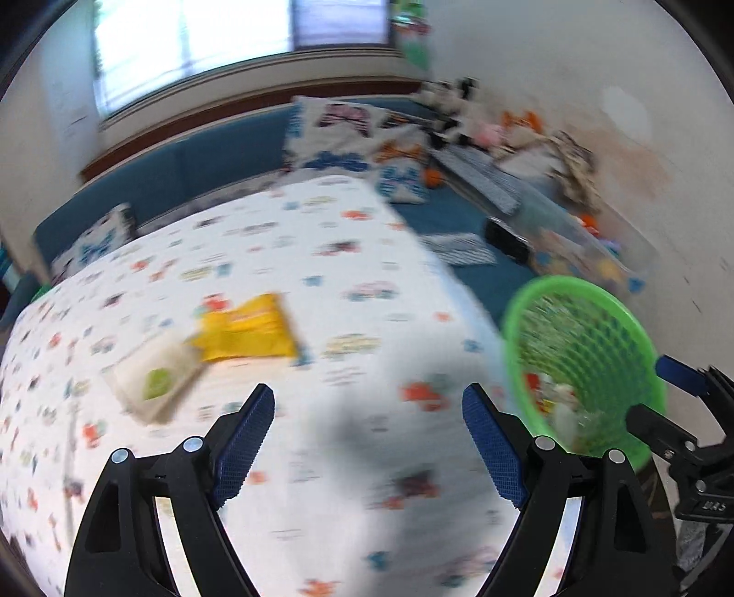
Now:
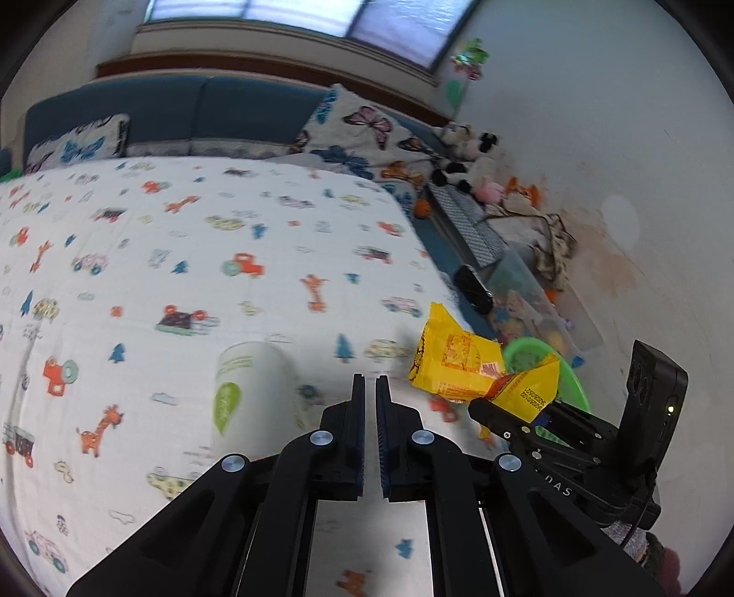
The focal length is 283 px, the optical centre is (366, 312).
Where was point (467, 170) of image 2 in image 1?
[459, 123]
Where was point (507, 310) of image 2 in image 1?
[546, 251]
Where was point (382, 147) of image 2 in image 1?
[366, 135]
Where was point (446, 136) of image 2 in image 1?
[426, 99]
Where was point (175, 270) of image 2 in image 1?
[162, 327]
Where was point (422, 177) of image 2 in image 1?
[419, 146]
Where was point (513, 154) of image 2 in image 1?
[498, 89]
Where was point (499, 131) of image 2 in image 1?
[474, 72]
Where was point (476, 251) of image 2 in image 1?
[497, 200]
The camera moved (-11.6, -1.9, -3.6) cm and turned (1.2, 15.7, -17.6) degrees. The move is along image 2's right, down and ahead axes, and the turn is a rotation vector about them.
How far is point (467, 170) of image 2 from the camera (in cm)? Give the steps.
Same point in image 1: (459, 123)
Lens distortion: too large to triangulate
Depth ≈ 110.7 cm
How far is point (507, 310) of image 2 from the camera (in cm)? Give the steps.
Same point in image 1: (546, 251)
Lens distortion: too large to triangulate
Depth ≈ 83.6 cm
